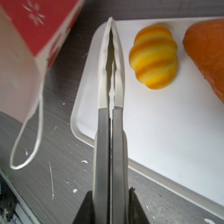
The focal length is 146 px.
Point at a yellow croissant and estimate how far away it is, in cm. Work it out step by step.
Pixel: (152, 57)
Endpoints: (141, 30), (168, 84)
Apparent size = √((168 - 141)² + (84 - 30)²) = 60 px
Physical size ≈ 8.3 cm
Depth = focal length · physical size / apparent size = 146 · 8.3 / 60 = 20.2 cm
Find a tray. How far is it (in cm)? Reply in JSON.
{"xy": [193, 154], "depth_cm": 19.7}
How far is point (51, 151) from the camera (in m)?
0.35
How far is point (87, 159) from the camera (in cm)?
29.0
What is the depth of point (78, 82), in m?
0.33
